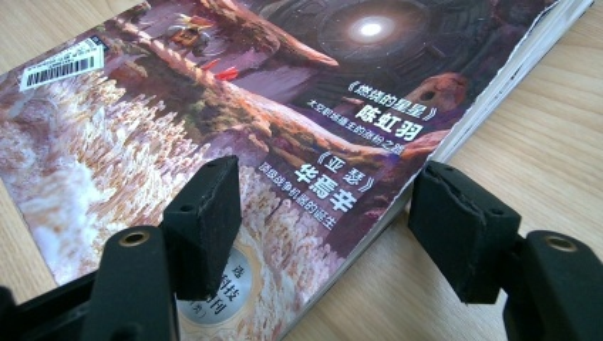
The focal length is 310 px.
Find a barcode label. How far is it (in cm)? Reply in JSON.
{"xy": [63, 64], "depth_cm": 16.8}
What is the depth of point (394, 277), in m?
0.098
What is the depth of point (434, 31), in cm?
13.2
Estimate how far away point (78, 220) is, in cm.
10.0
